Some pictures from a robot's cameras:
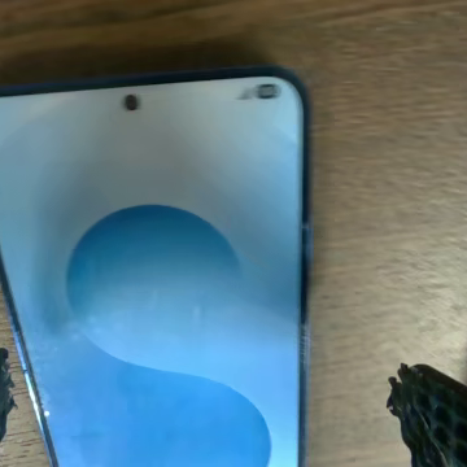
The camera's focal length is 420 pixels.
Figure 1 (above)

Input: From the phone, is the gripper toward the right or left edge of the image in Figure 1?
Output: Right.
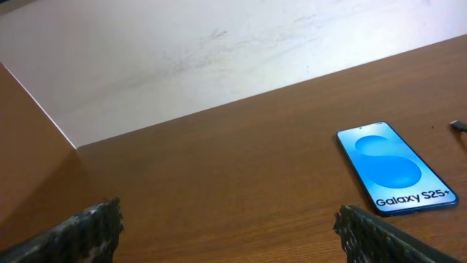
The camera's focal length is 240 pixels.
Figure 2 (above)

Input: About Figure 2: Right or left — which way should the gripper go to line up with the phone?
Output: Right.
